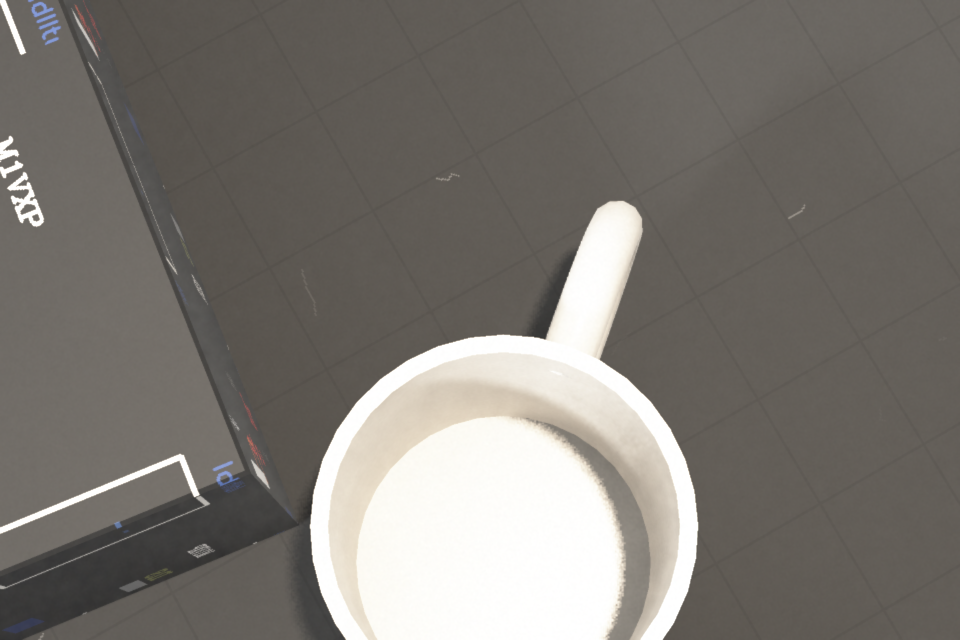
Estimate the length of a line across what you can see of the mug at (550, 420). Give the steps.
Actual size ≈ 5.6 cm
Opposite edges: (344, 420), (663, 420)
Size in the image = 663 - 344 = 319 px
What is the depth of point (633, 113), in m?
0.498
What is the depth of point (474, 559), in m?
0.477
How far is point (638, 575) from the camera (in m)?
0.476
